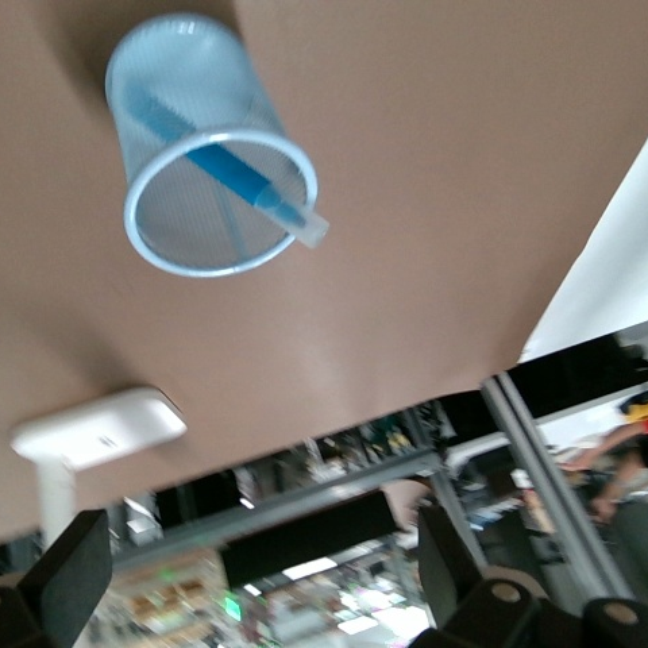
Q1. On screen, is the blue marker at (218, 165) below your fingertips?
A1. no

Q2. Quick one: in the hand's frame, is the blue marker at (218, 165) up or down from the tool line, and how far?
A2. 4.9 inches up

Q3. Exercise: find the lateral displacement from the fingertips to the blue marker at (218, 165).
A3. 1.1 inches left

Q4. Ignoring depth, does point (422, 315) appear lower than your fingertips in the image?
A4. no

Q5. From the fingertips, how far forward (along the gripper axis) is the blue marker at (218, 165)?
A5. 4.0 inches

